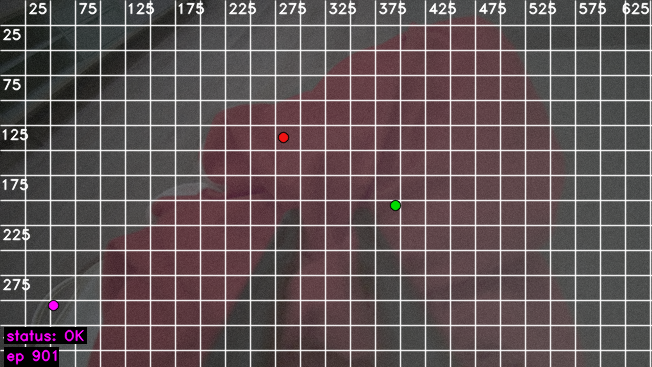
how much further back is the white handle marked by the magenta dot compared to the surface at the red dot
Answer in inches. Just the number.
11.8
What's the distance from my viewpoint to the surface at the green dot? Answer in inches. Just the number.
3.8
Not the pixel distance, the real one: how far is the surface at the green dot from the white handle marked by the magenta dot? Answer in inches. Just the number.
25.8
